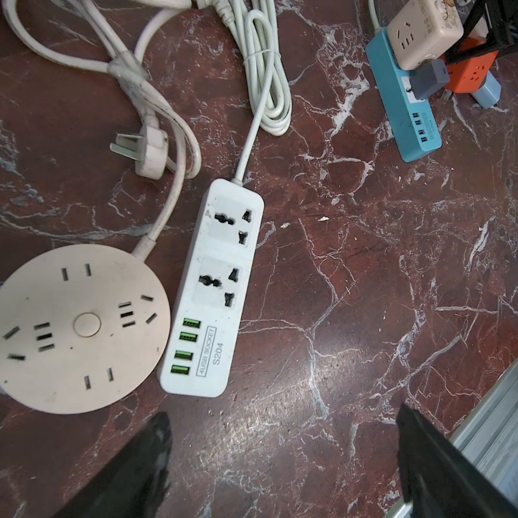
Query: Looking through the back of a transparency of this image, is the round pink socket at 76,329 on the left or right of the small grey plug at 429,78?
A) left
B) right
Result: B
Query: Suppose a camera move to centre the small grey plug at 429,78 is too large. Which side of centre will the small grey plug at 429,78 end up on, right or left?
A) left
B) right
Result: A
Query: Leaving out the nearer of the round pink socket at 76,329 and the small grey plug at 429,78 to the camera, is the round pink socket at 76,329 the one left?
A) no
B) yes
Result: A
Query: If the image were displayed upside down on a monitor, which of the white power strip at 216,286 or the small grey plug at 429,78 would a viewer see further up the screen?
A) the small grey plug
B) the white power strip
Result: B
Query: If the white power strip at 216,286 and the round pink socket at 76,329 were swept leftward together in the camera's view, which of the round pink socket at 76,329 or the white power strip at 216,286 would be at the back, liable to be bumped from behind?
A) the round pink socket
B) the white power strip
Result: B
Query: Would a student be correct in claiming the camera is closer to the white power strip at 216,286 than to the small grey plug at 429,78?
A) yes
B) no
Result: A
